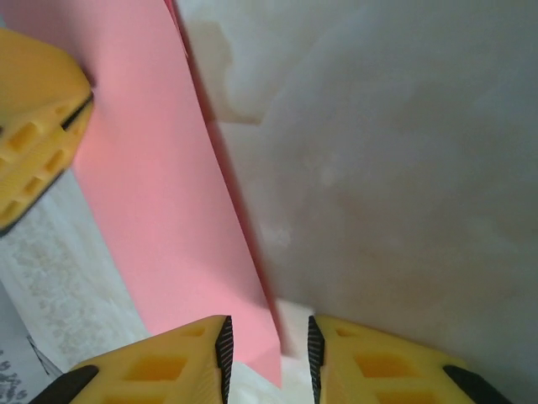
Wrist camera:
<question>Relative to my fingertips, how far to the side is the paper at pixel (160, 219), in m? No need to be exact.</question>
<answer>That's 0.04 m left.</answer>
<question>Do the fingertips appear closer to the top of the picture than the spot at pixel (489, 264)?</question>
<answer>No.</answer>
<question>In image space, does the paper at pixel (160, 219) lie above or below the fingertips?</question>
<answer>The paper at pixel (160, 219) appears above the fingertips in the frame.</answer>
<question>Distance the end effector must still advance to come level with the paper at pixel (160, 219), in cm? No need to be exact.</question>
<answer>4 cm or so.</answer>
